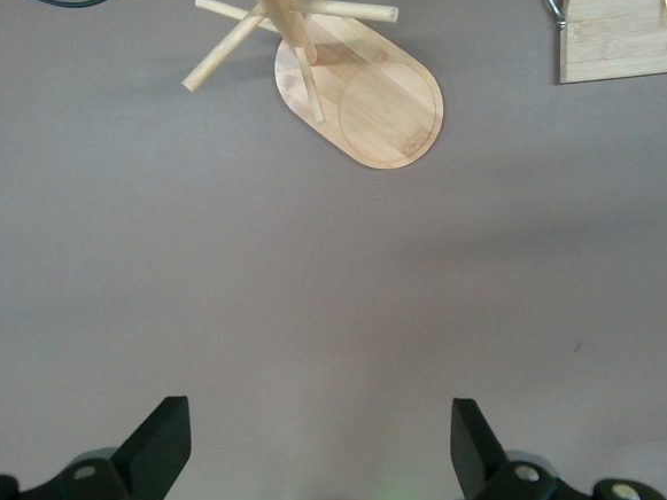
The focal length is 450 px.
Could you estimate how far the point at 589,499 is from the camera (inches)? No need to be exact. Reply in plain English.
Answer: The estimated depth of the point at 589,499 from the camera is 4 inches.
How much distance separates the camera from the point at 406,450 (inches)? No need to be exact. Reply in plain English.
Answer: The distance between the lens and the point at 406,450 is 26 inches.
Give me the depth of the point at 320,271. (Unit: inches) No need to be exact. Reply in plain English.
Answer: The point at 320,271 appears at a camera distance of 24 inches.
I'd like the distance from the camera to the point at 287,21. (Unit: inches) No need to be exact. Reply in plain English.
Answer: From the viewpoint of this photo, the point at 287,21 is 14 inches away.
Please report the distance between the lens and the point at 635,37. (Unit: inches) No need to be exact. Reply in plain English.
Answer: The point at 635,37 appears at a camera distance of 20 inches.
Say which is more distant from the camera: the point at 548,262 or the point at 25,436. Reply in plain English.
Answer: Depth comparison of the point at 548,262 and the point at 25,436: the farther is the point at 25,436.
